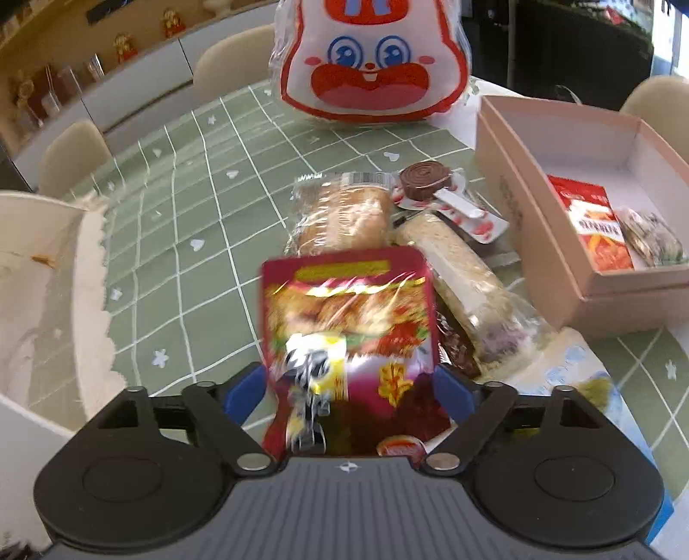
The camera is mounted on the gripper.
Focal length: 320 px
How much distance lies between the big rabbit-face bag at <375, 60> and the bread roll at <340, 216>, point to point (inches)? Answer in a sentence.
The real-world distance between the big rabbit-face bag at <375, 60> and the bread roll at <340, 216> is approximately 7.8in.

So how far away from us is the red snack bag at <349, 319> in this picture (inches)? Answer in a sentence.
Along the camera's viewing axis, the red snack bag at <349, 319> is 5.2in out.

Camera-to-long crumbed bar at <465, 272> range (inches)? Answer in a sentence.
The range from the camera to the long crumbed bar at <465, 272> is 6.6in.

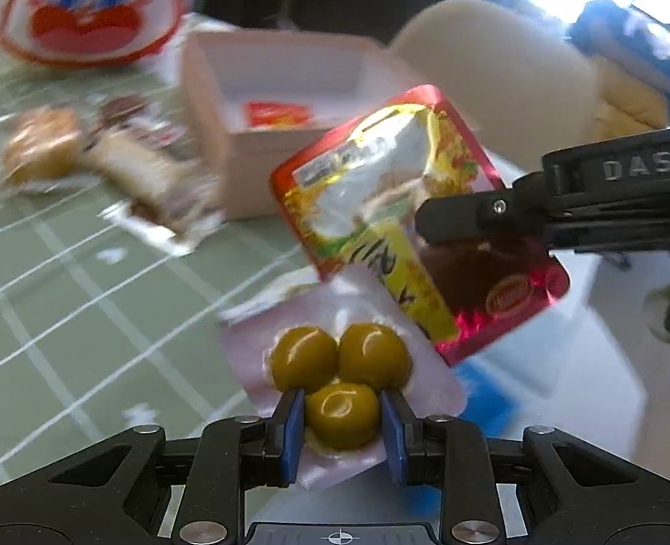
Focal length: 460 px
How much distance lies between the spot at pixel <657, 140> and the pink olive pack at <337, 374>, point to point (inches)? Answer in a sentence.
The real-world distance between the spot at pixel <657, 140> and the pink olive pack at <337, 374> is approximately 4.9in.

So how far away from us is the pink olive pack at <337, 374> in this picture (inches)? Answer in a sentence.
Along the camera's viewing axis, the pink olive pack at <337, 374> is 6.1in out.

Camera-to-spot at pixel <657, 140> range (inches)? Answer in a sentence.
The range from the camera to the spot at pixel <657, 140> is 3.7in.

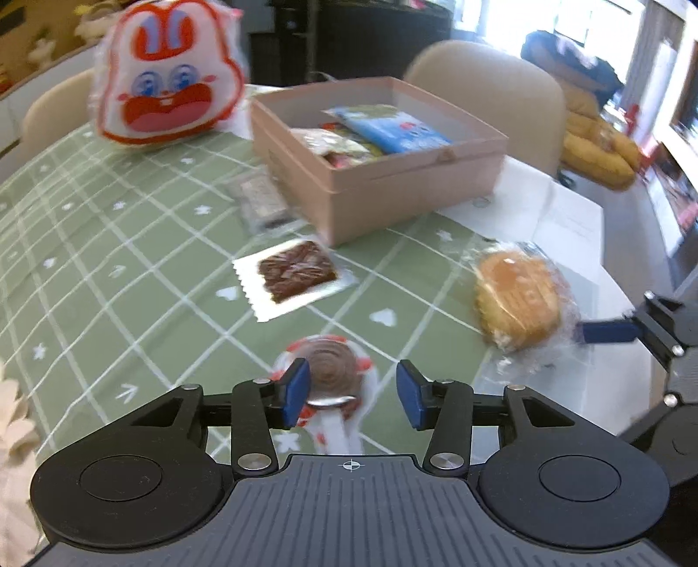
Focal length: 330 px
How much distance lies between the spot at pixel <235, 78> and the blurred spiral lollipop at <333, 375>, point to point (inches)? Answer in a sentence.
The real-world distance between the spot at pixel <235, 78> and the blurred spiral lollipop at <333, 375> is approximately 15.7in.

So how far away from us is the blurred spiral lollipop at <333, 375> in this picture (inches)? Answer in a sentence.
Along the camera's viewing axis, the blurred spiral lollipop at <333, 375> is 6.2in out.

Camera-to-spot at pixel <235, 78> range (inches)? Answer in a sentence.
The range from the camera to the spot at pixel <235, 78> is 13.7in.

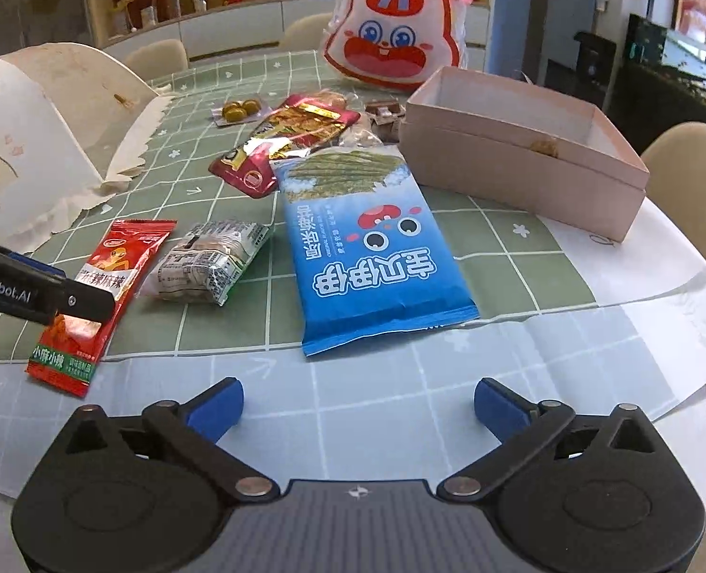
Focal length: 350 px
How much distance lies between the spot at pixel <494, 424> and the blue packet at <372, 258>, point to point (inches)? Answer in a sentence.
The real-world distance between the spot at pixel <494, 424> and the blue packet at <372, 258> is approximately 4.1in.

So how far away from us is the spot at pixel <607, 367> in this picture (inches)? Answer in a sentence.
Along the camera's viewing axis, the spot at pixel <607, 367> is 6.1in out.

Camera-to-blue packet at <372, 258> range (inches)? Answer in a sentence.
The range from the camera to the blue packet at <372, 258> is 7.3in.

